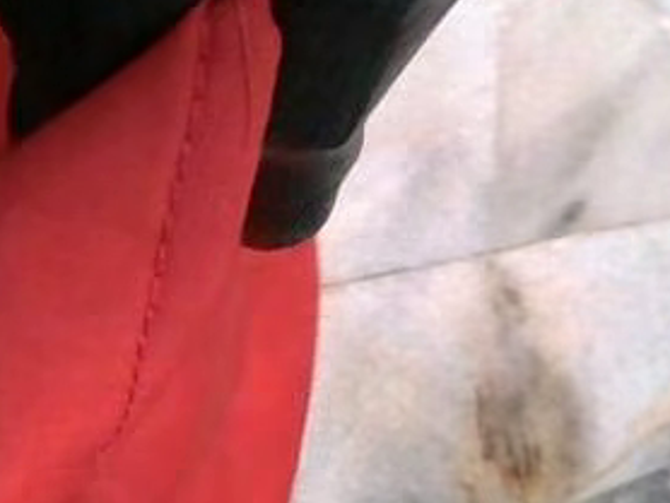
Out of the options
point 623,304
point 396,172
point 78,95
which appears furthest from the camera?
point 623,304

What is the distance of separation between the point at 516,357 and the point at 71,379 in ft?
2.396

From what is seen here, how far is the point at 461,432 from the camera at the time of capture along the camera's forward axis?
77.6cm

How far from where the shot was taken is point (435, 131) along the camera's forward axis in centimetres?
66.0

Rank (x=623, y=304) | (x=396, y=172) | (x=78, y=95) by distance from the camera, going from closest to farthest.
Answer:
(x=78, y=95) < (x=396, y=172) < (x=623, y=304)

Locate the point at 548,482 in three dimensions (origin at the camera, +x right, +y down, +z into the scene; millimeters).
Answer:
(177, 196, 839)

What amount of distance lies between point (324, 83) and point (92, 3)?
18mm

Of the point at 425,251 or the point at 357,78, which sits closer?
the point at 357,78

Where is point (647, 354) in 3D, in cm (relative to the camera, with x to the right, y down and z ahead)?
(25.3, 8.6, 83.2)

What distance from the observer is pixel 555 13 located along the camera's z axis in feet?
2.185

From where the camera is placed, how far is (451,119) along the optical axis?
66.2 cm

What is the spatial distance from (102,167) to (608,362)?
0.797 meters

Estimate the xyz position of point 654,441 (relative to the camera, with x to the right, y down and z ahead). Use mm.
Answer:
(273, 166, 876)

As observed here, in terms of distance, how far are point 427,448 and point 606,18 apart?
1.122ft

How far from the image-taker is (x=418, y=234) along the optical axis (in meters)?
0.687

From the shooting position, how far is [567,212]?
2.422 ft

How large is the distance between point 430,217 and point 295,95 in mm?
621

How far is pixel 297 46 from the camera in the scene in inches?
2.54

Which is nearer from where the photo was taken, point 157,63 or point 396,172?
point 157,63

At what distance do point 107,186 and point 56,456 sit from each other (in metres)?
0.020

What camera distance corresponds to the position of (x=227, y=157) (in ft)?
0.201

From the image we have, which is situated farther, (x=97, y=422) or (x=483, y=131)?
(x=483, y=131)

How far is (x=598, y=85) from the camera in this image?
70.5cm
